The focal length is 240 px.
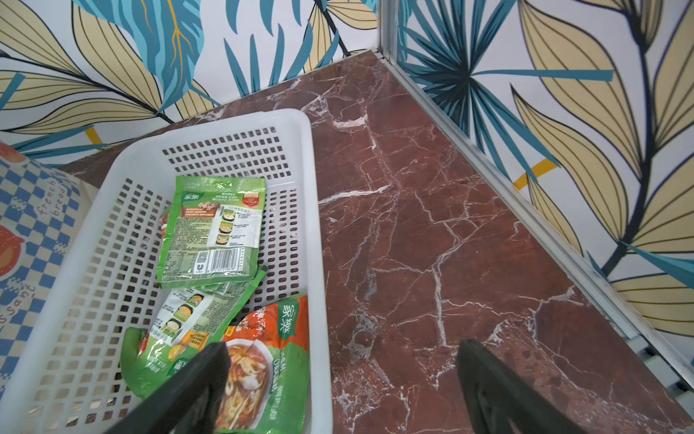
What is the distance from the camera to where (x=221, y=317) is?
10.89 inches

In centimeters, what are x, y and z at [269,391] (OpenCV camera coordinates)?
(-6.0, 14.0, 20.6)

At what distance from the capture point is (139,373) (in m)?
0.256

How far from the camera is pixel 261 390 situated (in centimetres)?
20.9

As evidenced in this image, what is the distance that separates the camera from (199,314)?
29.4 cm

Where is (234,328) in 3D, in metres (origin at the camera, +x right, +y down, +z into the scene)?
(-0.113, 0.114, 0.259)

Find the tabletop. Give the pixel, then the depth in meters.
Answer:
(413,225), 0.336 meters

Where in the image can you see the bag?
(33,225)

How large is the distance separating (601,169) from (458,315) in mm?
219

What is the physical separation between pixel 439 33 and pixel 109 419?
66.3 cm

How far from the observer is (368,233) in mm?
340

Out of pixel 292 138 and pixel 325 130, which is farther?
pixel 325 130

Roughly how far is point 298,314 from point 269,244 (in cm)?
11.5

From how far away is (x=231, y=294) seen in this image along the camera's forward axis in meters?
0.304

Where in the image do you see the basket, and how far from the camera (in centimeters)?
(94, 240), 27.1 centimeters

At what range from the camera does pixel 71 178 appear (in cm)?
31.4

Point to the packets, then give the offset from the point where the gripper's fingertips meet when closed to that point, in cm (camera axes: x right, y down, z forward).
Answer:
(211, 229), offset (-18.0, -2.9, 24.4)

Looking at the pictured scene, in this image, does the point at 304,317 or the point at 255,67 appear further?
the point at 255,67

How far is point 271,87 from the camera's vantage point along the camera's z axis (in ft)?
1.776

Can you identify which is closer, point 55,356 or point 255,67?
point 55,356

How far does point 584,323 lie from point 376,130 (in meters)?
0.360
